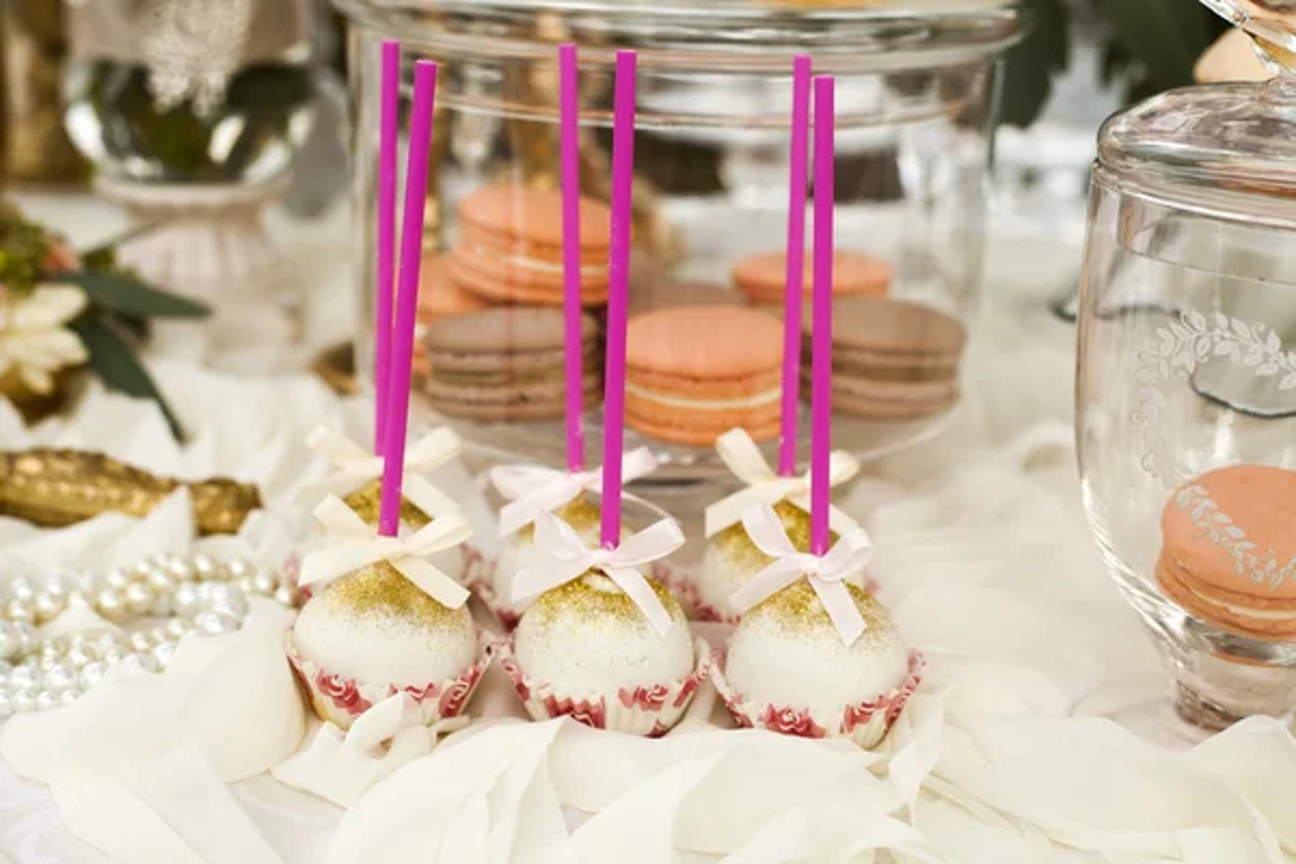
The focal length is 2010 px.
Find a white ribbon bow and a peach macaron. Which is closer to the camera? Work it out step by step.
White ribbon bow: pixel (387, 551), depth ≈ 45.2 cm
Peach macaron: pixel (525, 247), depth ≈ 54.9 cm
Depths: 45.2 < 54.9
Closer to the camera: white ribbon bow
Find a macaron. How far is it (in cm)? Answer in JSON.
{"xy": [506, 363], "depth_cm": 54.7}
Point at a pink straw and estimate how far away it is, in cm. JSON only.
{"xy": [616, 290], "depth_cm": 45.4}
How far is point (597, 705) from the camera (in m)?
0.445
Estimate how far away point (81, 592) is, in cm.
50.9
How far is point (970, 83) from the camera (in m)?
0.585
